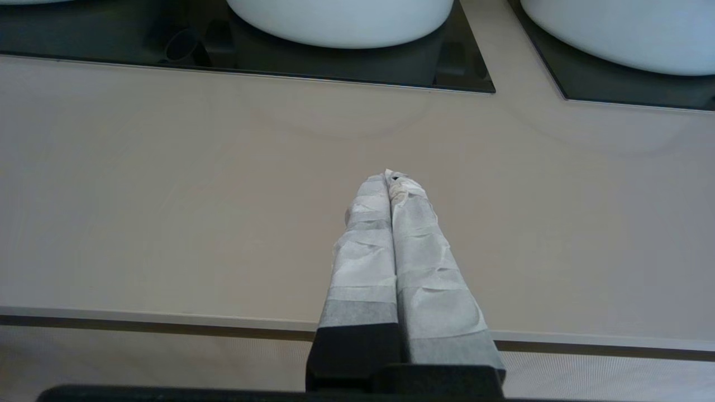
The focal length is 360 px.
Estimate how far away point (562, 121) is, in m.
0.378
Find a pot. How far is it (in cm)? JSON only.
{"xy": [341, 20], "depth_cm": 39.0}
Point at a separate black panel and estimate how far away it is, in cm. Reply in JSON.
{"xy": [631, 92], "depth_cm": 41.5}
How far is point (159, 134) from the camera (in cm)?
32.5
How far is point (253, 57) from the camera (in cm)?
40.6
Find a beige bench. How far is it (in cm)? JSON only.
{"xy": [167, 184], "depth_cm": 29.1}
